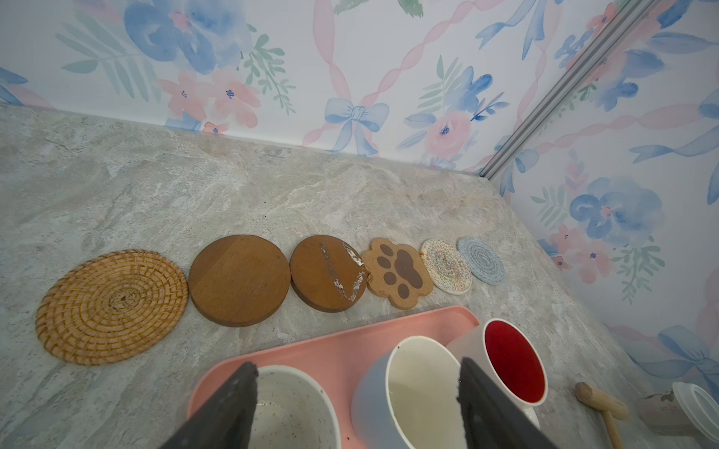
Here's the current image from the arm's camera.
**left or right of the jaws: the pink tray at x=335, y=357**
Left for the pink tray at x=335, y=357.

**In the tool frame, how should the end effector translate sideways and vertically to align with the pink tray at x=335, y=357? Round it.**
Move 2 cm to the left and 16 cm down.

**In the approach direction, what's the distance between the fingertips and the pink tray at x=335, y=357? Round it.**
13 cm.

